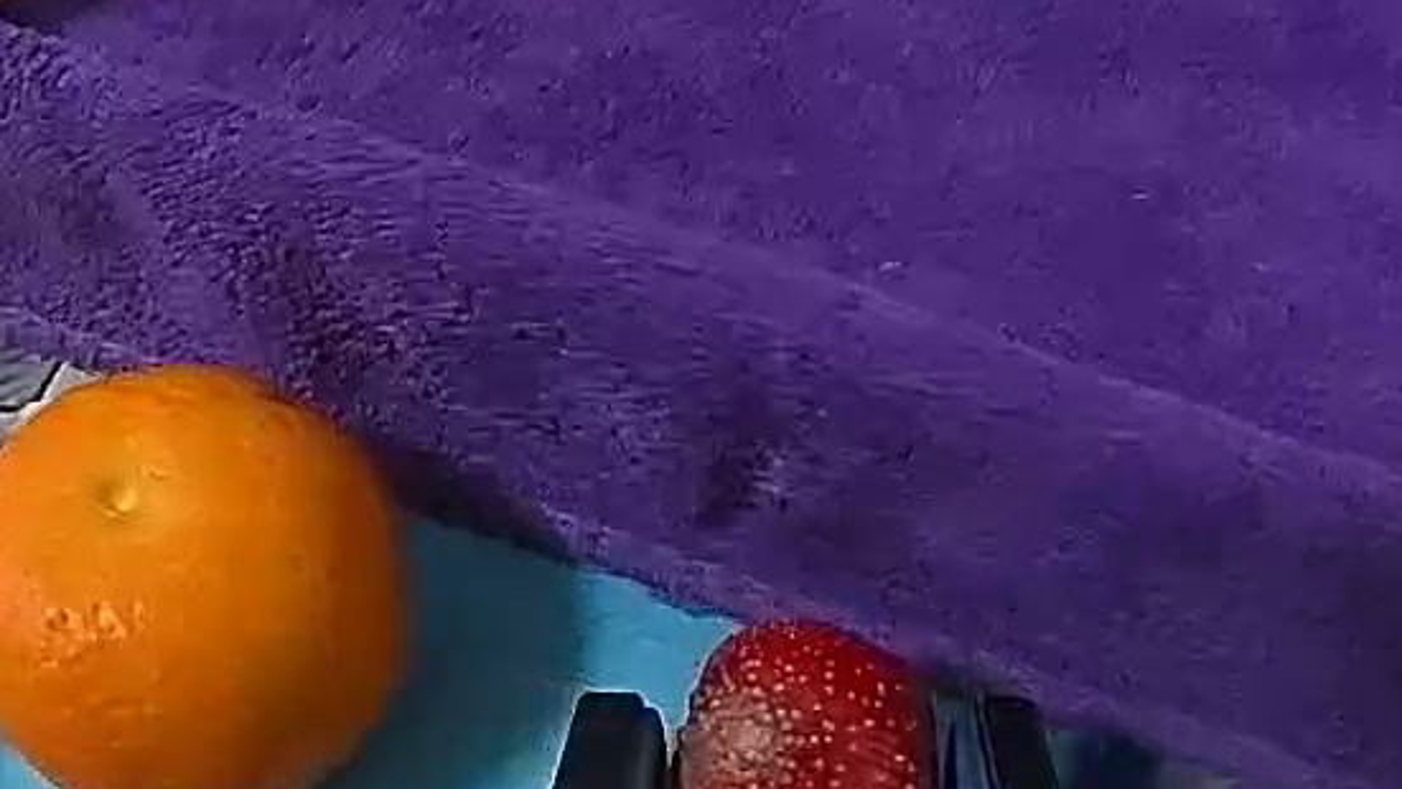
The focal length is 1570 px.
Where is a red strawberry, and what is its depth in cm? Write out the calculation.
Location: (807, 731)
Opposite edges: (678, 771), (932, 771)
Apparent size = 932 - 678 = 254 px
Physical size ~ 1.9 cm
Distance from the camera = focal length * physical size / apparent size = 1570 * 1.9 / 254 = 11.7 cm
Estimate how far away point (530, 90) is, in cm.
17.6
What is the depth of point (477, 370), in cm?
12.7
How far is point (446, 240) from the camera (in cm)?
12.1
